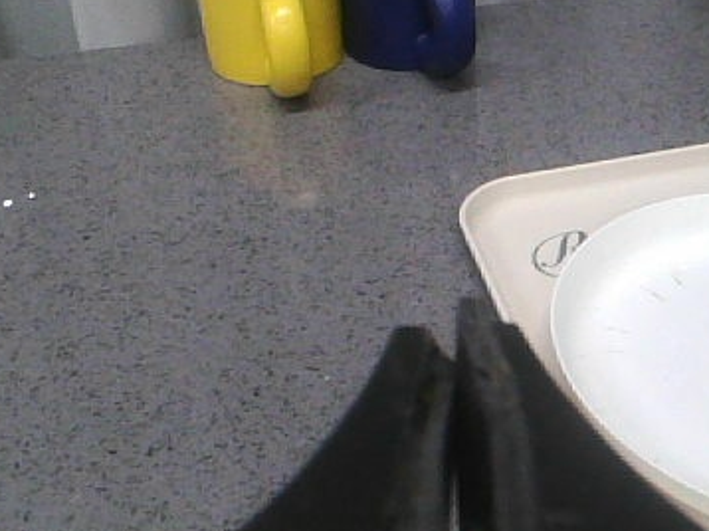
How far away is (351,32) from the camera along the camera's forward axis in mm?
613

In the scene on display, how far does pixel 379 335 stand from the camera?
0.415 metres

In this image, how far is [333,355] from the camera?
40.7cm

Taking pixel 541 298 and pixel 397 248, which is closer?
pixel 541 298

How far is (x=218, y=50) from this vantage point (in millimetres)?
609

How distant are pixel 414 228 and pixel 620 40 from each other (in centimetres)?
24.4

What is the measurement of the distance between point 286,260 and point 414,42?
19.8cm

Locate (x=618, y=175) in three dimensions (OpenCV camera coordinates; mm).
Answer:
(134, -45, 483)

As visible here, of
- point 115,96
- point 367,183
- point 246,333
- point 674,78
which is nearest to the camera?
point 246,333

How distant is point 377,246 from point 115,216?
13.7 centimetres

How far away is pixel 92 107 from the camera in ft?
1.970

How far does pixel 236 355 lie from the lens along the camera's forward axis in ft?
1.354

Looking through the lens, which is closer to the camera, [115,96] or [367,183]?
[367,183]

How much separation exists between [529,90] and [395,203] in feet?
0.458

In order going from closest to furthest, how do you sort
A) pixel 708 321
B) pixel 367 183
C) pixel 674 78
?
pixel 708 321 → pixel 367 183 → pixel 674 78

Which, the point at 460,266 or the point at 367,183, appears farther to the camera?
the point at 367,183

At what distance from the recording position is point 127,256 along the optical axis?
1.559 ft

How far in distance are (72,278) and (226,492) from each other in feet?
0.513

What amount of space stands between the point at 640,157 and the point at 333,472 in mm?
429

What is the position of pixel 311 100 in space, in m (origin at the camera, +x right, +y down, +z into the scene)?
(-0.026, -0.100, 0.587)

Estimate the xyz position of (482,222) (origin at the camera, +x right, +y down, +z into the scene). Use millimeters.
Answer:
(62, -20, 466)

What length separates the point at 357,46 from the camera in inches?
24.20

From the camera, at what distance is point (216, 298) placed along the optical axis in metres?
0.445
